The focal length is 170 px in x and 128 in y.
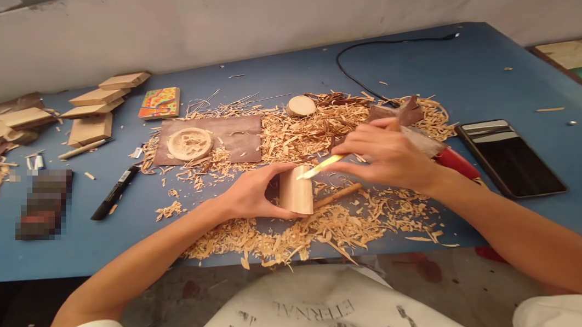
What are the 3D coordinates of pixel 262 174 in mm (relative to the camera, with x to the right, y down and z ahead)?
(-42, 21, 242)

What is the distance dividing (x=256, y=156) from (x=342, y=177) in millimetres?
161

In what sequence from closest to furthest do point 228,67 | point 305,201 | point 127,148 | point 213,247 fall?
1. point 305,201
2. point 213,247
3. point 127,148
4. point 228,67

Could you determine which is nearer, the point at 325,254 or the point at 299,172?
the point at 299,172

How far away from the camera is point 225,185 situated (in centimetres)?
31.2

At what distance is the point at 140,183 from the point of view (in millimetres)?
310

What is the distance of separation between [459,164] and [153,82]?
0.70 meters

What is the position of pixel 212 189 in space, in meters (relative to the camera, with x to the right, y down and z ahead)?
(-0.148, 0.064, 0.309)

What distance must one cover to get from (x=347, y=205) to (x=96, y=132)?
55.7 cm

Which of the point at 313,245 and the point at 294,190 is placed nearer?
the point at 294,190

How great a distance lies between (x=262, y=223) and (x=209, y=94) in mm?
397

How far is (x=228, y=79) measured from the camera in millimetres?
402

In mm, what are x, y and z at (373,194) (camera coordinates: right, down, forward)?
(132, 66, 313)

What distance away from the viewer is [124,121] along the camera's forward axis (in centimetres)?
35.6

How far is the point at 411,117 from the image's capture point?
0.33 m

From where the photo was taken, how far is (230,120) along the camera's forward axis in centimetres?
34.7

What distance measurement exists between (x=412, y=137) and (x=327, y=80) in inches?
9.49

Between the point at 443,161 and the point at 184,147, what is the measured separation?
454 millimetres

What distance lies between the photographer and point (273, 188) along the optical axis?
313 mm

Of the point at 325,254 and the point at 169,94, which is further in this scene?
the point at 169,94

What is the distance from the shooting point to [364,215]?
30.1 centimetres

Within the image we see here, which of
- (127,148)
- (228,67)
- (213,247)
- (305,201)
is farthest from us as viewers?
(228,67)

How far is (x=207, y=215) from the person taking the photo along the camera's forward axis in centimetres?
24.0
